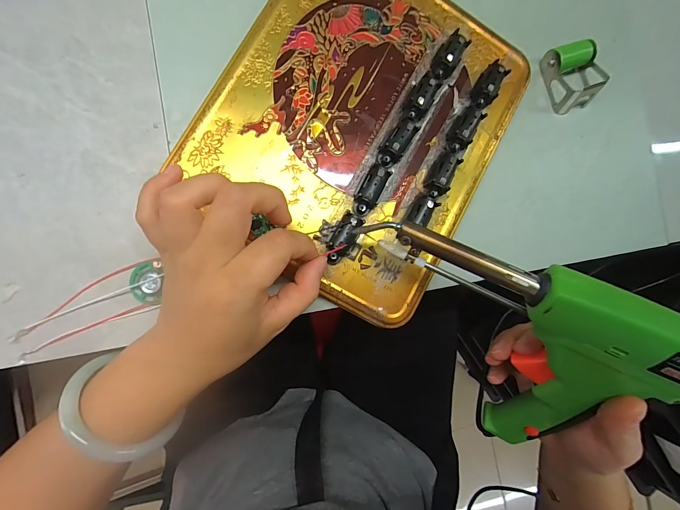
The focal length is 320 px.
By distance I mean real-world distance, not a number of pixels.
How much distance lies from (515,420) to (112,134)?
341 millimetres

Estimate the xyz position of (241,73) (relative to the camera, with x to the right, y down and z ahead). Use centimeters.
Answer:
(-6.5, -12.0, 21.4)

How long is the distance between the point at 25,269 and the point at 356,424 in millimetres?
316

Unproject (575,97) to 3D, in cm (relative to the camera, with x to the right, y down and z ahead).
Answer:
(18.6, -12.4, 25.5)

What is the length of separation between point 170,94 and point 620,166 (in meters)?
0.361

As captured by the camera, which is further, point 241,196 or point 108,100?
point 108,100

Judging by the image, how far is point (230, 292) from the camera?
148 millimetres

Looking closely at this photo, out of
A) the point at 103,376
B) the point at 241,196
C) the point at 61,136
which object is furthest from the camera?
the point at 61,136

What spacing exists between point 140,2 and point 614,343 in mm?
349

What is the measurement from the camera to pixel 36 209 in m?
0.203

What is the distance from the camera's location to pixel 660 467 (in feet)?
1.633

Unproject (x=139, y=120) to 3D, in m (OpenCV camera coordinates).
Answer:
(-0.133, -0.090, 0.215)

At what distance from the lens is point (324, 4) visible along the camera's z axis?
22.3 centimetres

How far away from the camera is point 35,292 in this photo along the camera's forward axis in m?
0.203

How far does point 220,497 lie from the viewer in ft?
0.974

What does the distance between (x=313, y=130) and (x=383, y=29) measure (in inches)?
3.57

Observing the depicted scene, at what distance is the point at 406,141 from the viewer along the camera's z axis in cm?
22.1

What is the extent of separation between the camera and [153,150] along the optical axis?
0.709 feet

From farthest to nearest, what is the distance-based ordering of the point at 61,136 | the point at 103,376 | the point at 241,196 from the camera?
1. the point at 61,136
2. the point at 103,376
3. the point at 241,196

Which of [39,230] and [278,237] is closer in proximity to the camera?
[278,237]

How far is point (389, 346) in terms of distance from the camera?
18.35 inches

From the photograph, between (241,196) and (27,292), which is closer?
(241,196)

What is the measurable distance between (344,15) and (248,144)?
0.372 ft
